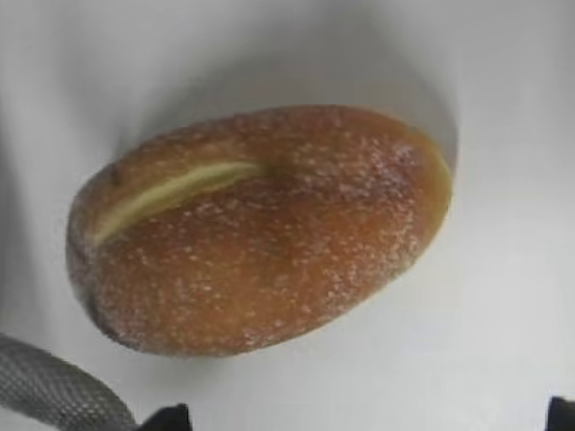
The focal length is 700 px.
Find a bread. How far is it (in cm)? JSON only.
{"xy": [238, 231], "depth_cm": 17.3}
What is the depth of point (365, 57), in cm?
21.1
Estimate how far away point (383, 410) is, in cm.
24.7
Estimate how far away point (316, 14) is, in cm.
21.0
